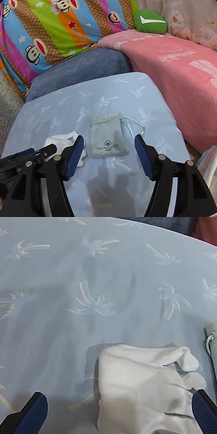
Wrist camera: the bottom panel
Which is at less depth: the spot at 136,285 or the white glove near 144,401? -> the white glove near 144,401
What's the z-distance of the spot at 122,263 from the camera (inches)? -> approx. 9.0 in
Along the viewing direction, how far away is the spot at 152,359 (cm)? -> approx. 15.8 cm
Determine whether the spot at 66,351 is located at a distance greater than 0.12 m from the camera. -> yes
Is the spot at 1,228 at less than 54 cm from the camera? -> yes
